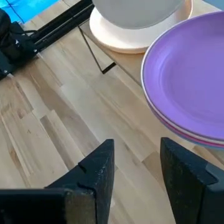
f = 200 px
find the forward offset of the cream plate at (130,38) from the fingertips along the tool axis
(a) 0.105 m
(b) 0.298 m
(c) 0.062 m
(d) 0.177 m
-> b
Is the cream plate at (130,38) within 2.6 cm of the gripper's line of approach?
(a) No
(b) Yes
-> a
